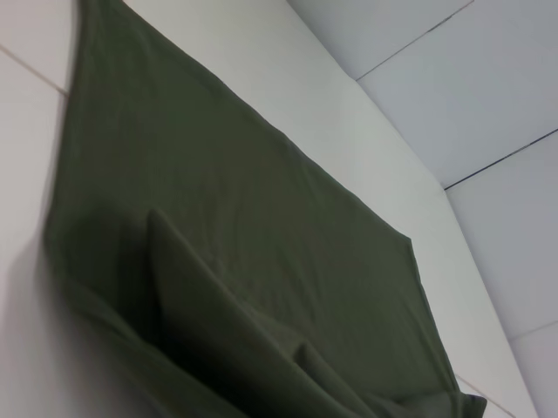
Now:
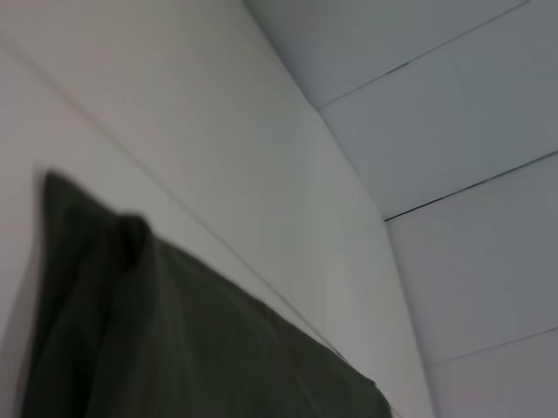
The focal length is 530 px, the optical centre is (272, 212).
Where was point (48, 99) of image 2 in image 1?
[51, 111]
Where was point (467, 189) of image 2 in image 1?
[533, 143]
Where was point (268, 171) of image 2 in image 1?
[310, 155]
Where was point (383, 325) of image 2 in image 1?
[457, 302]
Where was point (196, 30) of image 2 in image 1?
[215, 14]
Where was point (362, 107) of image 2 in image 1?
[406, 71]
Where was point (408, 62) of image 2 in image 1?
[451, 14]
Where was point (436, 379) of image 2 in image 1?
[522, 351]
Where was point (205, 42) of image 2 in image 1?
[226, 25]
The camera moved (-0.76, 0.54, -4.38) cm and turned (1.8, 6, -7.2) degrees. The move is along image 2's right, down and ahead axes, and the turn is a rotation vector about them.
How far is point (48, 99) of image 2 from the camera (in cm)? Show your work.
Match in image 1: (51, 111)
Lens distortion: small
Without the rotation = (51, 111) rotated by (-1.8, -6, 7.2) degrees = (-1, 92)
Parallax in x = -1 - 48 = -49 px
Pixels from centre = -1 - 272 = -273 px
Depth = (focal length * move right - pixels from centre * move ahead) / parallax = (530 * (-0.76) - (-273) * (-4.38)) / (-49) = (-402.8 - 1195.74) / (-49) = -1598.54 / (-49) = 32.6 cm
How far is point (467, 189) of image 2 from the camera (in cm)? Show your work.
Match in image 1: (533, 143)
Lens distortion: small
Without the rotation = (533, 143) rotated by (-1.8, -6, 7.2) degrees = (472, 191)
Parallax in x = 472 - 467 = 5 px, too small to triangulate
Depth: about 126.3 cm
